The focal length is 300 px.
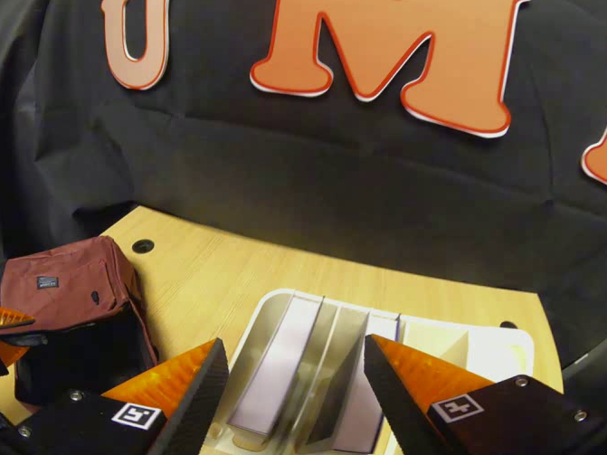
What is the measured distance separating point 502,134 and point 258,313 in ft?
1.281

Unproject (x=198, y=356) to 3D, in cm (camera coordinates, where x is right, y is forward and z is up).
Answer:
(-5.0, 12.1, -7.2)

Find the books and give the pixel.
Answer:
[278,364]

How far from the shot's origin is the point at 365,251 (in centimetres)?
56.9

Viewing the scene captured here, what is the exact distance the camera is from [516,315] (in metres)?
0.477

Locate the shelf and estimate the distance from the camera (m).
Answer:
(486, 351), 0.248 m

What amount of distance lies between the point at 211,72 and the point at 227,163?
0.618ft

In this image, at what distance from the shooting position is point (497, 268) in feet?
1.588

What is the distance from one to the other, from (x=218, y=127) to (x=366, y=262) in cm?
42.0

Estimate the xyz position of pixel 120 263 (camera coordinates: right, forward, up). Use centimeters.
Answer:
(-29.8, 40.4, -7.1)

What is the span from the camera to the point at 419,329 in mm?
286

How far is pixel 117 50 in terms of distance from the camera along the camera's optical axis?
385 millimetres

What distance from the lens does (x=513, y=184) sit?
33.6 cm

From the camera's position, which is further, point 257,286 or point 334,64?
point 257,286

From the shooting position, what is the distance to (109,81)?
0.443m

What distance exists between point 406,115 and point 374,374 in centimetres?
33.5

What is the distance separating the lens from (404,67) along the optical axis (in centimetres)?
28.2

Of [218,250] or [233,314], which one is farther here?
[218,250]
